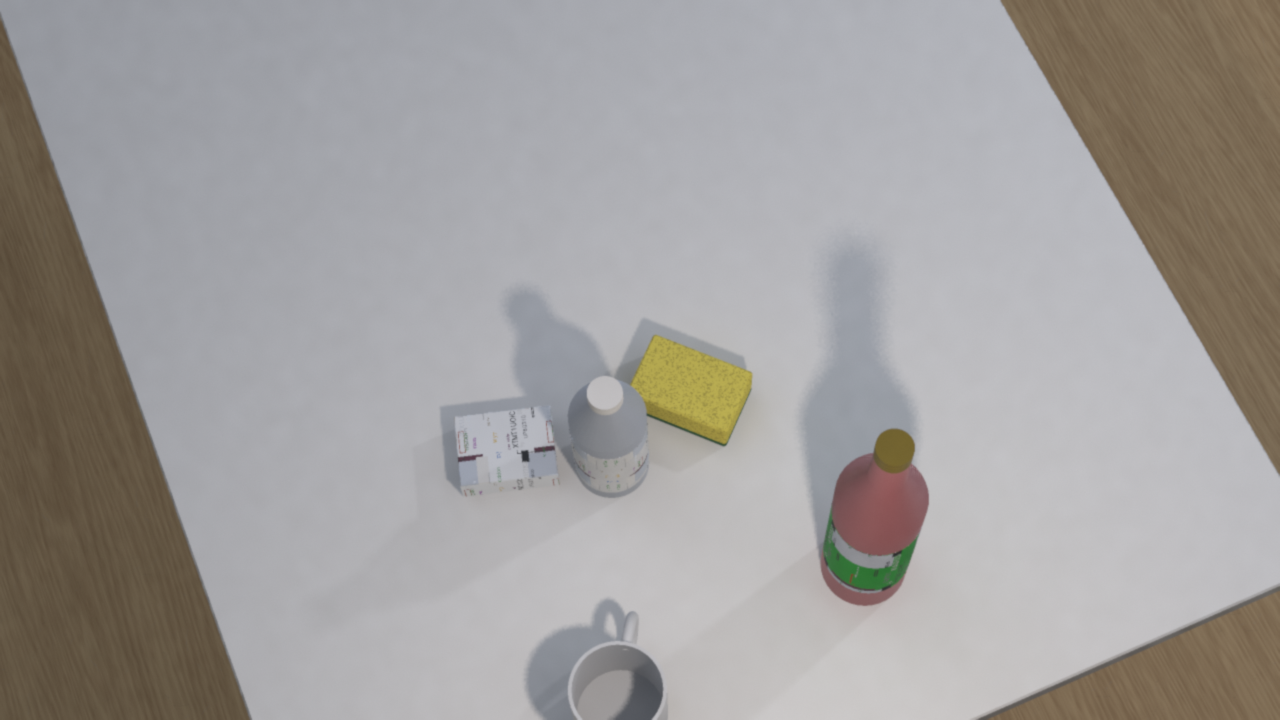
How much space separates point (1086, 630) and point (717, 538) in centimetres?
33.2

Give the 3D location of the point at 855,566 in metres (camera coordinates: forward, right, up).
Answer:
(1.677, 0.179, -0.172)

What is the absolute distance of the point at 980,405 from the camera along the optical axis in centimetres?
184.4

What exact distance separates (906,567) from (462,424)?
417 mm

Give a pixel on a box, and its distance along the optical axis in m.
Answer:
(506, 451), 1.806 m

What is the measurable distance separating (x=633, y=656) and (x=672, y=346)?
29.5cm

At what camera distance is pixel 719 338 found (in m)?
1.876

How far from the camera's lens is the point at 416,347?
1.880 m

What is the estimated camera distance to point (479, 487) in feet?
5.917

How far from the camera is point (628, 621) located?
1.693m

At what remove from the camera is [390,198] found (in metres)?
1.941

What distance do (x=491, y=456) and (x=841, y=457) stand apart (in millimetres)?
317

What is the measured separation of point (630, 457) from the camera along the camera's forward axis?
5.698ft

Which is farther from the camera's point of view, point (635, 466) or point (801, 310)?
point (801, 310)

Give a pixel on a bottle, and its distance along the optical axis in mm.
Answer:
[874,522], 1588 mm

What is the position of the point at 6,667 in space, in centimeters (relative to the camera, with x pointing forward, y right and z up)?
(250.6, -78.8, -38.2)

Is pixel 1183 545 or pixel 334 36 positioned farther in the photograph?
pixel 334 36

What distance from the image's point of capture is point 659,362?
1.826 m

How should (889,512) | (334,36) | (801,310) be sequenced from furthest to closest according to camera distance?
(334,36) → (801,310) → (889,512)
